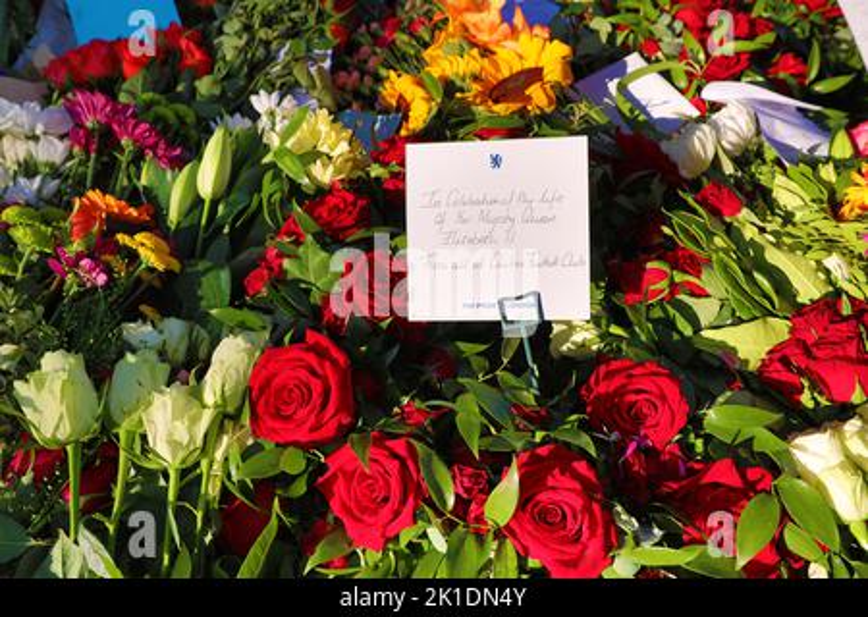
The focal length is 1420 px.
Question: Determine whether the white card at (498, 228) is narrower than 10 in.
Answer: yes

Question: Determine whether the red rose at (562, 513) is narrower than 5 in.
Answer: yes

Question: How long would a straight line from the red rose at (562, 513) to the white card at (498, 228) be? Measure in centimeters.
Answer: 18.9

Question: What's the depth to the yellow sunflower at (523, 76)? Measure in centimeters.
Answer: 104.1

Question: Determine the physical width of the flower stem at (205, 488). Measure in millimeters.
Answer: 6

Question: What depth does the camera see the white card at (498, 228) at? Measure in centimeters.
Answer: 86.6

